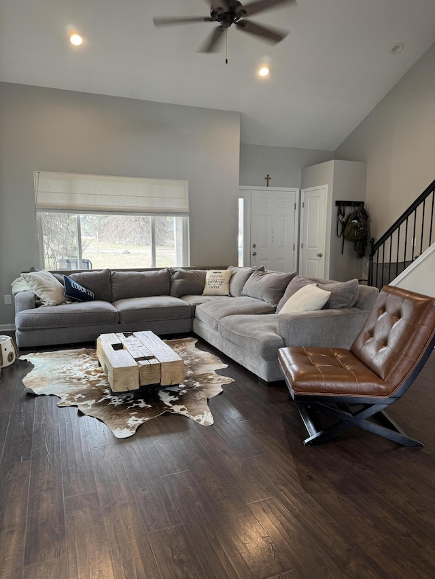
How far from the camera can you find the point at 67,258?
5.60 meters

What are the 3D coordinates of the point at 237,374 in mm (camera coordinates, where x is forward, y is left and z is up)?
(3621, -179, -759)

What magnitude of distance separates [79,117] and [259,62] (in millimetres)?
2466

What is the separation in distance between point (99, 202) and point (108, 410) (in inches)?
139

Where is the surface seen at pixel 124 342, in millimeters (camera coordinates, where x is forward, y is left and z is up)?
(3541, 816, -463)

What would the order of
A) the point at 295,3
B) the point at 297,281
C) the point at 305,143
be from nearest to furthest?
the point at 295,3, the point at 297,281, the point at 305,143

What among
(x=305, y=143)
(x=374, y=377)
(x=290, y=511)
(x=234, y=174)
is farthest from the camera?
(x=305, y=143)

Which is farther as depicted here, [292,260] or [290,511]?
[292,260]

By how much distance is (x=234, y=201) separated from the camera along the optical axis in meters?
6.23

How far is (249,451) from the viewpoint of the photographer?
7.67ft

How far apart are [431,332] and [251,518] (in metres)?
1.37

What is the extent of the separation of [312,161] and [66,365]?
5859 mm

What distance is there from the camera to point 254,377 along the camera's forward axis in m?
3.55

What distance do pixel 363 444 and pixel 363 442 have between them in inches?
1.1

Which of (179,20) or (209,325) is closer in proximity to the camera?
(179,20)

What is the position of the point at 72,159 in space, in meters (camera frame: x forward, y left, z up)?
(5.37, 1.92, 1.73)

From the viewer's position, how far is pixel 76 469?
7.06 ft

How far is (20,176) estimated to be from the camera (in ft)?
16.9

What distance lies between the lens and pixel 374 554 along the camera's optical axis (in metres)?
1.57

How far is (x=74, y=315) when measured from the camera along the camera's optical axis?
438cm

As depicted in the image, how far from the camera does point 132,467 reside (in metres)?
2.17

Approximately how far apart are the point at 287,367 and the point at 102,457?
1.20 m

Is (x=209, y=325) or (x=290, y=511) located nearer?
(x=290, y=511)
